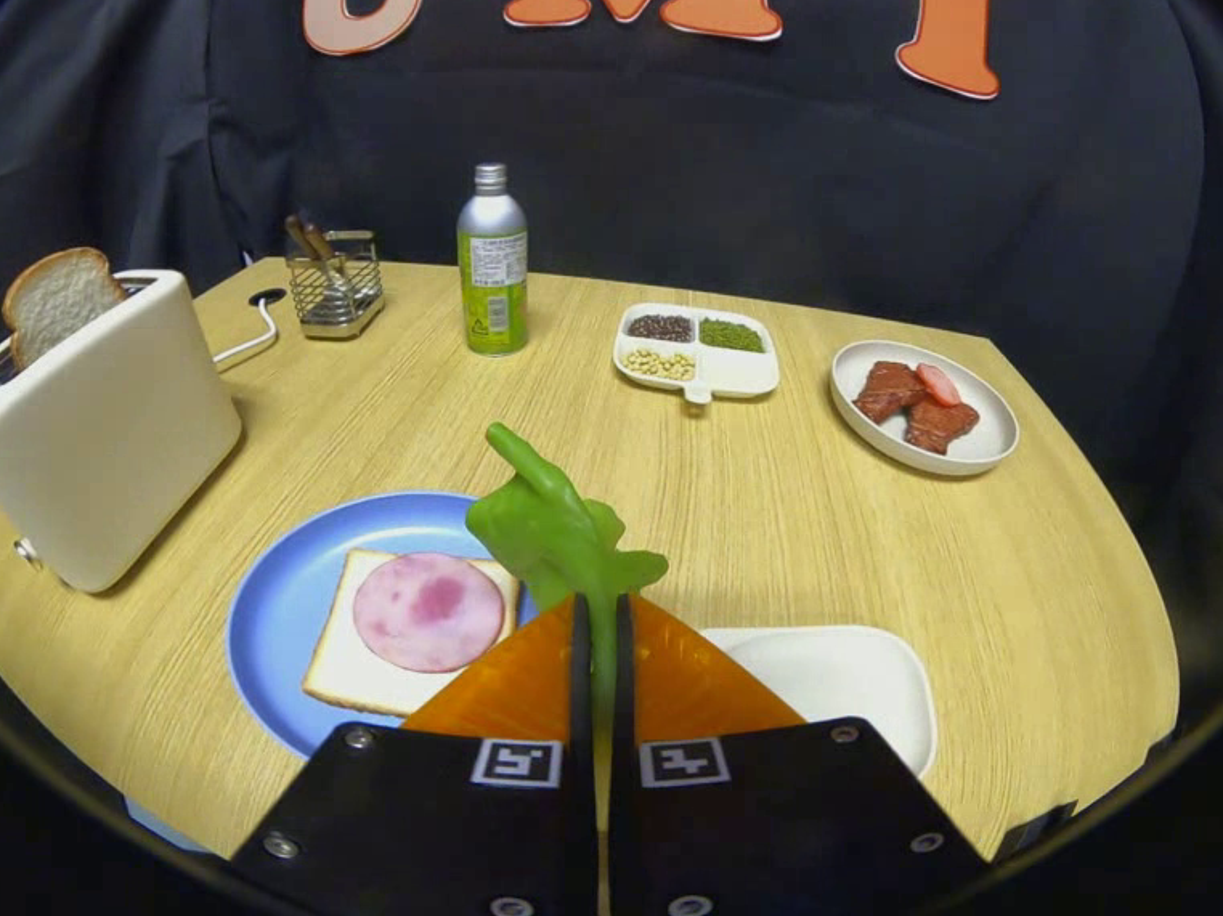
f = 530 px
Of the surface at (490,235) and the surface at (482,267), the surface at (490,235) is higher.
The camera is 10.6 inches above the table.
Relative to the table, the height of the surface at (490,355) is 0.0 inches.
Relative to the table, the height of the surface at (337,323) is 0.9 inches.
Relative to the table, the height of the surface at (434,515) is 0.8 inches.
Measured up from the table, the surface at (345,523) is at 1.0 inches.
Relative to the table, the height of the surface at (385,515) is 0.9 inches.
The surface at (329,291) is 2.3 inches above the table.
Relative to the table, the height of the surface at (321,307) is 1.5 inches.
